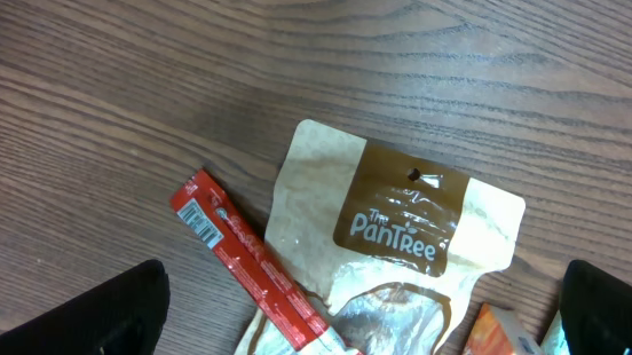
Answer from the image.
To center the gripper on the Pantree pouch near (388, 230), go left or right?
Right
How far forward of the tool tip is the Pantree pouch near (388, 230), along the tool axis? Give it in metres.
0.106 metres
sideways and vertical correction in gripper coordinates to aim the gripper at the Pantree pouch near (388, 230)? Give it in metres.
0.018 metres to the right, 0.067 metres down
